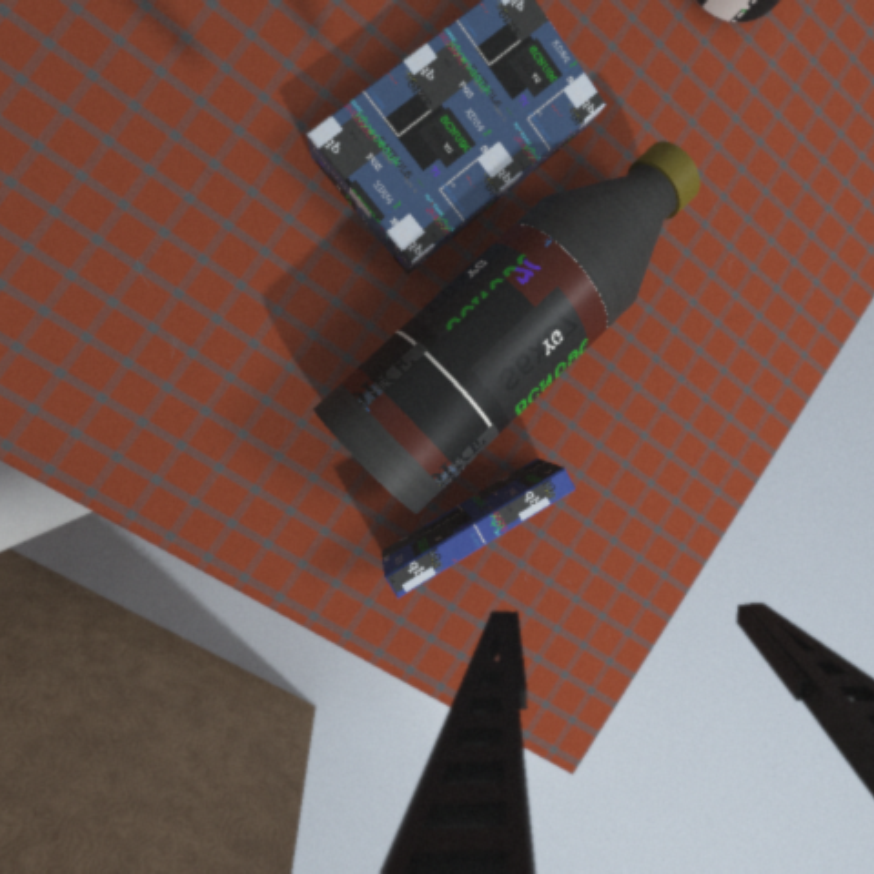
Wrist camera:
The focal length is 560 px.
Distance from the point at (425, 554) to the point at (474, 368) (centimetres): 8.0 cm
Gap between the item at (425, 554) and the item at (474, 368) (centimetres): 1.4 cm
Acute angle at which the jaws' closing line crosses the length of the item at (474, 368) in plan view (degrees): 41 deg
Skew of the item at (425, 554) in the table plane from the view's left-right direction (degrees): 29 deg
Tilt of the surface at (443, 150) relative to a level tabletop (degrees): 0 deg
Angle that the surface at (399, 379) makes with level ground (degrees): 32 deg
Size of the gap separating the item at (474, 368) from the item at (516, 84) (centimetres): 1.5 cm
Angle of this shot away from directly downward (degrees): 9 deg
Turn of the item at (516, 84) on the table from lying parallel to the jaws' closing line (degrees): 39 deg
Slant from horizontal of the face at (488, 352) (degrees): 2 deg
